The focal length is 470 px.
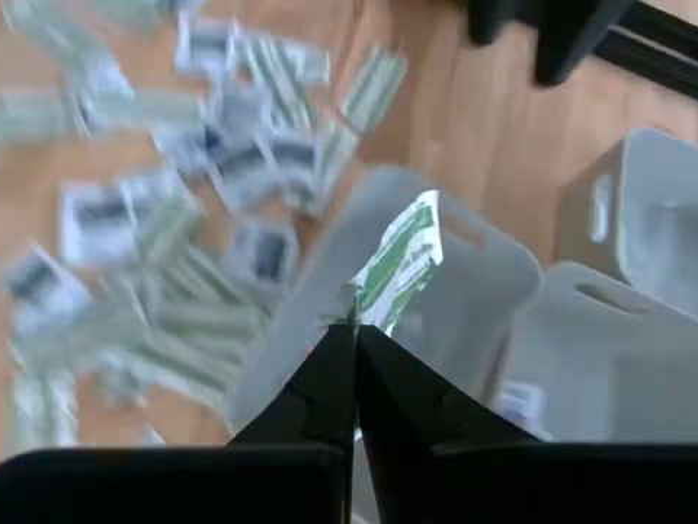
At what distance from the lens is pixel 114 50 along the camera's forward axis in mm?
359

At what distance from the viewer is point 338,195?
1.245 ft

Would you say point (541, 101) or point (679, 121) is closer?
point (541, 101)

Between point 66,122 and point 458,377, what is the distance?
347 millimetres

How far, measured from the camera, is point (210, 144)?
0.36 meters

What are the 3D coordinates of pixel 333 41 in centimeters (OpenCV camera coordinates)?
(-1.4, -19.7, 42.1)

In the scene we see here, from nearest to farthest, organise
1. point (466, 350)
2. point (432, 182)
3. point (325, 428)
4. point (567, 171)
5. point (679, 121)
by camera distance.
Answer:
point (325, 428) → point (466, 350) → point (432, 182) → point (567, 171) → point (679, 121)

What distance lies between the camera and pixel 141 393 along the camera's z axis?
298 millimetres

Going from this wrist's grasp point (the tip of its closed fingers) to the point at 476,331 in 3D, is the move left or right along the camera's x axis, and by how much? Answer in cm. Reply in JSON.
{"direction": "right", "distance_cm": 9.3}

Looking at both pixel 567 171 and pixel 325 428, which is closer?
pixel 325 428

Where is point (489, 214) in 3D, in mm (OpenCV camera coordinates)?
(120, -41, 416)

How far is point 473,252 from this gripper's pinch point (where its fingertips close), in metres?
0.24

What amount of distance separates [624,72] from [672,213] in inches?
6.33

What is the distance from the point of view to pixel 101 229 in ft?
1.04

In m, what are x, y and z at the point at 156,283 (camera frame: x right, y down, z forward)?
(-0.134, 0.015, 0.319)

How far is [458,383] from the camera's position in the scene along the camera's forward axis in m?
0.35

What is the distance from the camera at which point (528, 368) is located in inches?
15.00

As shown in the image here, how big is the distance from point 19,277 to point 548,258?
0.41m

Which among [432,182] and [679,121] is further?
[679,121]

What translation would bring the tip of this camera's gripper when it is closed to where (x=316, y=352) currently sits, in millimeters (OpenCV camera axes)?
(-9, -2, -22)

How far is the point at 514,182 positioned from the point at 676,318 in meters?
0.16

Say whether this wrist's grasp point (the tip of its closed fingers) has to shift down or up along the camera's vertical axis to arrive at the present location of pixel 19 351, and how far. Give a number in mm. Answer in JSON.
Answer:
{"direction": "down", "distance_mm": 39}

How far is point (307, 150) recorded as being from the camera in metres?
0.38

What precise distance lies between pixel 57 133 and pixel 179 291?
15.1cm

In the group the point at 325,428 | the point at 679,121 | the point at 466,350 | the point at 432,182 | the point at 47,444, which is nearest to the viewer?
the point at 325,428

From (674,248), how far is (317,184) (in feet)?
1.11

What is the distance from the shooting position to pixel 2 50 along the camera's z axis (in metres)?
0.34
